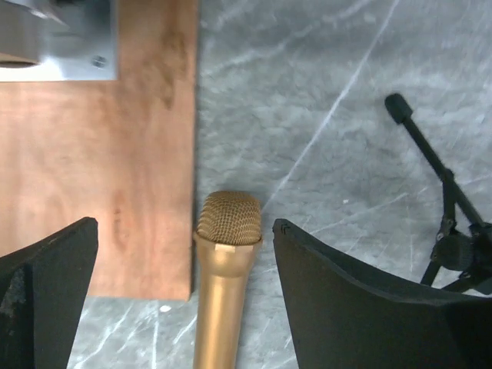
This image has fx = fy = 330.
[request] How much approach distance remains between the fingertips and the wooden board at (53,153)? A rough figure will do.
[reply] ~0.10 meters
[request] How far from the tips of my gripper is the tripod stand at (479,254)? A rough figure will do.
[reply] ~0.19 meters
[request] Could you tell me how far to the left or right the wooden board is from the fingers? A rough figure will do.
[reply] Left: 0.11 meters
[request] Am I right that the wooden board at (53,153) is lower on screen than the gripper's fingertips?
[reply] No
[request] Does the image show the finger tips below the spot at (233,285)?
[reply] No
